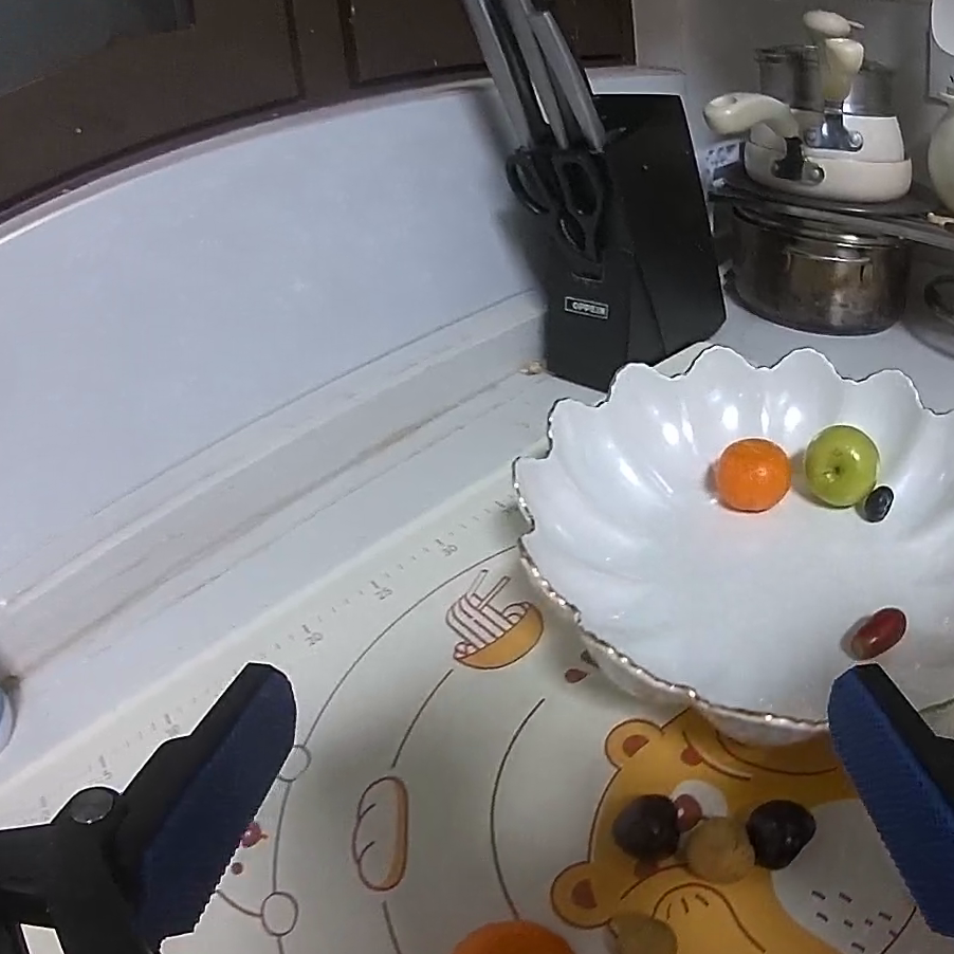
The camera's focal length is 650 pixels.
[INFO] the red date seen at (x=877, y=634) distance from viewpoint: 279mm
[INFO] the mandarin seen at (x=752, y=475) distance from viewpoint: 364mm
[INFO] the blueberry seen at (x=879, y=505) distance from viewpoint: 353mm
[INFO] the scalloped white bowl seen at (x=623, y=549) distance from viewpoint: 361mm
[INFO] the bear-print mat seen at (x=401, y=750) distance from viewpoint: 279mm
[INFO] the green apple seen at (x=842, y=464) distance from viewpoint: 356mm
